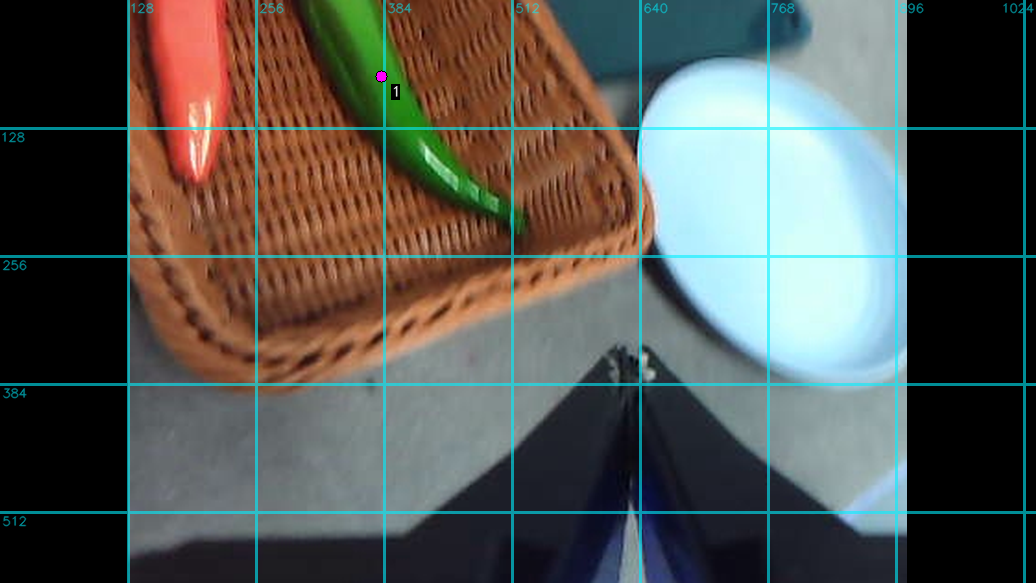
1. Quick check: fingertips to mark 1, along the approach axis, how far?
23.7 cm
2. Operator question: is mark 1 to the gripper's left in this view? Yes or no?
yes
